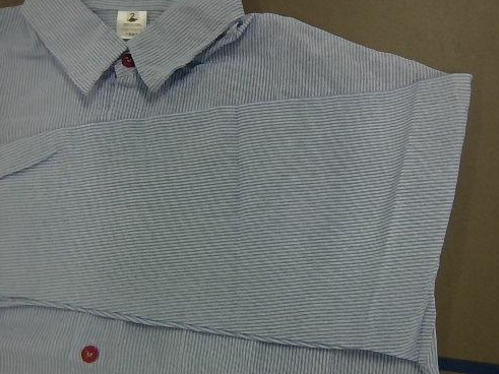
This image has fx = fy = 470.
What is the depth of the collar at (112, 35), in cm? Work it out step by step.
Real span: about 15.6 cm
Edges: (38, 35), (220, 35)
Apparent span = 220 - 38 = 182 px
Depth = focal length * real span / apparent span = 470 * 15.6 / 182 = 40.3 cm
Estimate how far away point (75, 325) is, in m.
0.371
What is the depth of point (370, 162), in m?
0.368
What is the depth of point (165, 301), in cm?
36.6
